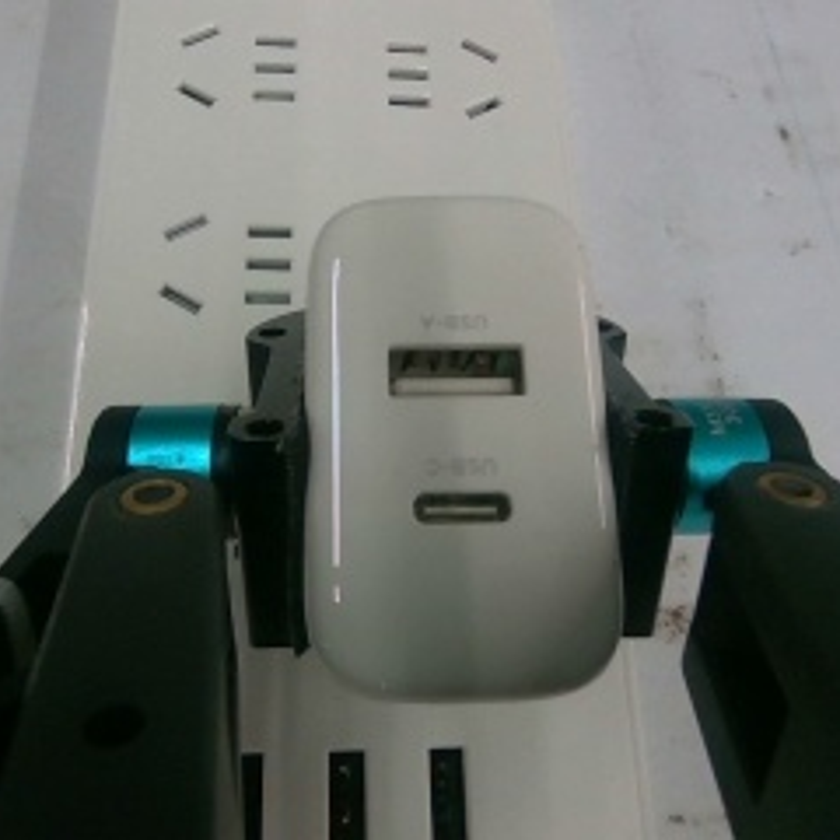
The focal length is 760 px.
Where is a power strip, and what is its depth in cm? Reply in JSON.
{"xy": [299, 110], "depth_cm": 14.0}
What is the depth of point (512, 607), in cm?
8.1
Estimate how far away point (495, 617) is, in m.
0.08
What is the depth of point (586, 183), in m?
0.18
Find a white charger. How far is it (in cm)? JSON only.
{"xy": [463, 547], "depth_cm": 8.2}
